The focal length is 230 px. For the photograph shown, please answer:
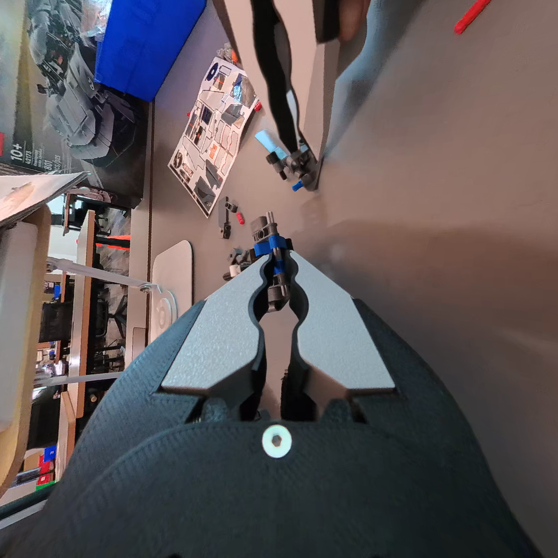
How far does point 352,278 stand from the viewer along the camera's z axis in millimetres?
156

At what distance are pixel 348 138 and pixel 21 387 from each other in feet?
1.141

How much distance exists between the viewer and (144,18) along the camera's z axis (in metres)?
0.361

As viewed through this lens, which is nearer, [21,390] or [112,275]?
[21,390]

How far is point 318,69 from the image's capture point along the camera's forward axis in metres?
0.123

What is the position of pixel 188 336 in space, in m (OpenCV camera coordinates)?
(-0.030, 0.019, 0.078)

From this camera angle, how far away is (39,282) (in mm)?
259

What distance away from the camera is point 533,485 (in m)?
0.094

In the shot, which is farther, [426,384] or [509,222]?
[509,222]

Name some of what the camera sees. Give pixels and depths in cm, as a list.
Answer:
- open booklet (36,190): 28.4 cm

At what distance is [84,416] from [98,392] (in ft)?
0.563

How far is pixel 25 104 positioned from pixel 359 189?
0.615 metres

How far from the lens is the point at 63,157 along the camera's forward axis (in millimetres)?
448

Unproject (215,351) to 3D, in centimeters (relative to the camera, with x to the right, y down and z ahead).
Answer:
(-2.0, 2.3, 7.3)

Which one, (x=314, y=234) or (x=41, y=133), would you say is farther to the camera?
(x=41, y=133)

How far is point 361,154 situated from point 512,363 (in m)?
0.139

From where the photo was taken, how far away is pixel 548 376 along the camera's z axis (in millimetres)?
93

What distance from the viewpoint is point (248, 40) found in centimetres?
14.0
